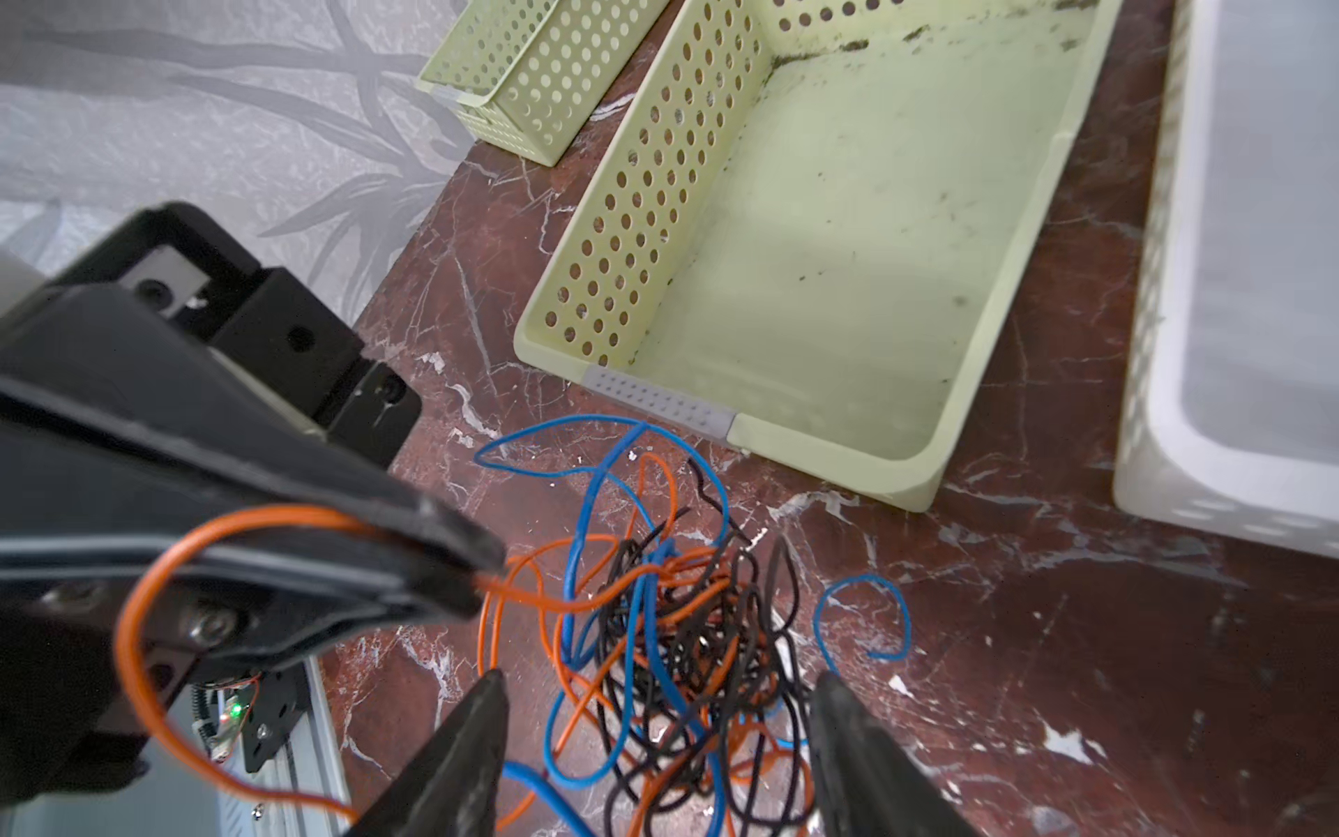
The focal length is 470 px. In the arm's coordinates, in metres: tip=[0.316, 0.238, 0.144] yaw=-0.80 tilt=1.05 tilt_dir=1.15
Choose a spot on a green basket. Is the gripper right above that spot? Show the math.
Green basket: at (778, 283)
Where the gripper would land: (822, 682)
Offset right in the image ≈ 0.010 m (measured in the arm's xy plane; from this camera angle, the point appears left of the landing spot)
Offset up in the image ≈ 0.195 m
Image right, in the arm's axes = (cos(yaw), sin(yaw)) = (cos(-0.80), sin(-0.80)) = (0.697, -0.717)
Image up, in the arm's axes = (-sin(yaw), cos(yaw)) = (0.717, 0.697)
Move = offset right × image right + offset up × image up = 0.010 × (0.697, -0.717) + 0.195 × (0.717, 0.697) = (0.147, 0.129) m
New position = tip + move = (0.316, 0.238) + (0.147, 0.129) = (0.463, 0.367) m
Distance to move = √(0.147² + 0.129²) = 0.196 m
Lined up (within 0.02 m)? 0.196 ≥ 0.02, so no
